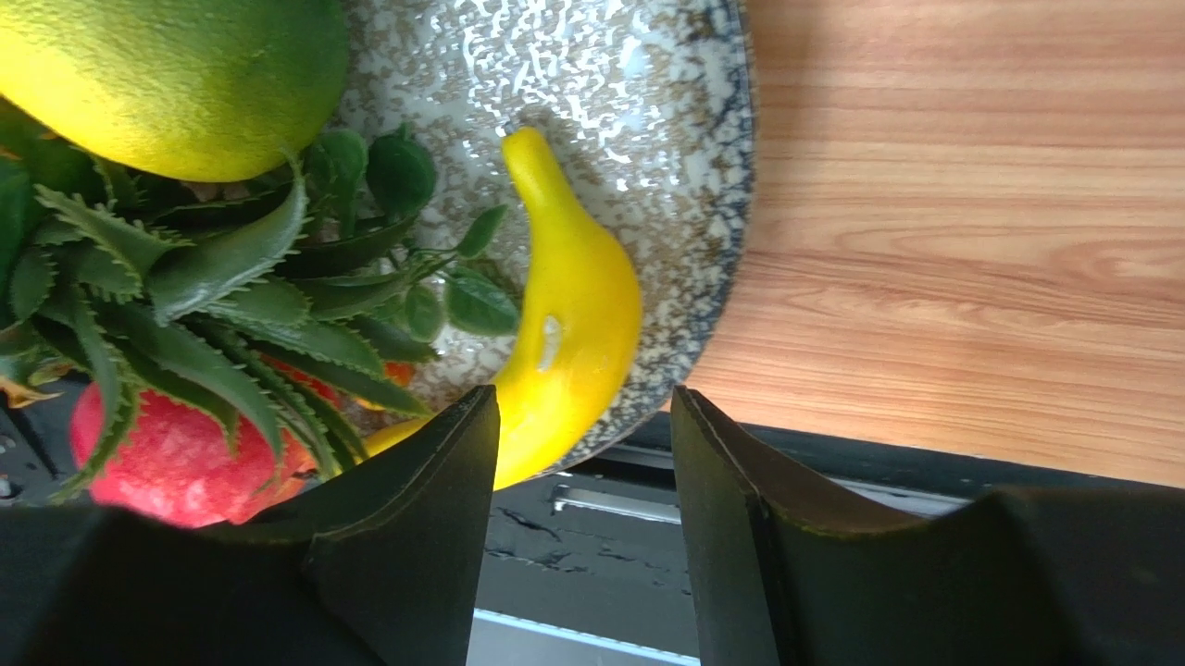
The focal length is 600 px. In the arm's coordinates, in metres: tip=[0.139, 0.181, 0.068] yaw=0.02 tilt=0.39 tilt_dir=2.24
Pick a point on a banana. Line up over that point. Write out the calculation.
Banana: pixel (561, 377)
Going straight down, the gripper lands at: (597, 363)
Error right in the picture ≈ -0.009 m
Error up in the picture ≈ -0.004 m
Picture right, in the arm's axes = (cos(yaw), sin(yaw)) = (cos(0.02), sin(0.02)) = (1.000, 0.020)
Picture up, in the arm's axes = (-sin(yaw), cos(yaw)) = (-0.020, 1.000)
Move = error right * picture right + error up * picture up = -0.009 * (1.000, 0.020) + (-0.004) * (-0.020, 1.000) = (-0.009, -0.004) m
New position = tip + move = (0.139, 0.181) + (-0.009, -0.004) = (0.130, 0.177) m
Distance to move = sqrt((-0.009)^2 + (-0.004)^2) = 0.010 m
Already lined up (within 0.02 m)? 0.010 < 0.02, so yes
